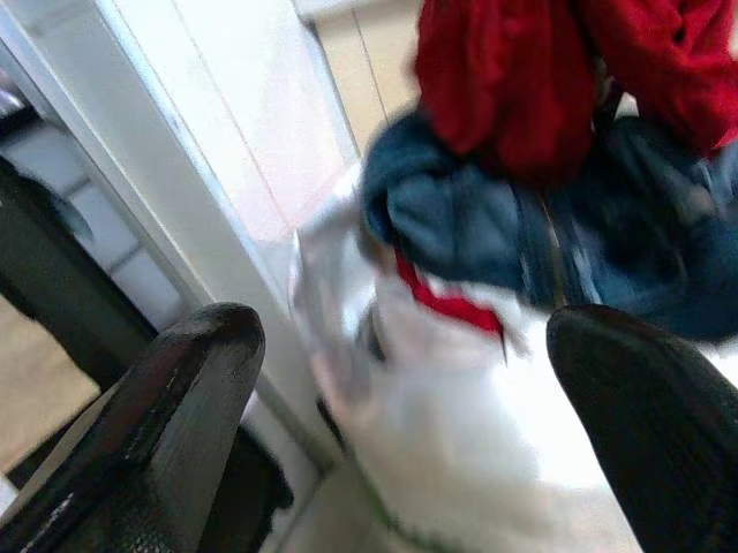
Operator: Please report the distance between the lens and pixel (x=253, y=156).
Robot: 533 mm
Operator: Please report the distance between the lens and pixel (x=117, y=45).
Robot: 420 mm
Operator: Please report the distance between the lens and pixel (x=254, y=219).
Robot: 562 mm
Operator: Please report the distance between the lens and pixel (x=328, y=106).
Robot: 608 mm
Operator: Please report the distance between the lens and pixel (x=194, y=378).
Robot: 70 mm
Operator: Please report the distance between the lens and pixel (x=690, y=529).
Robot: 65 mm
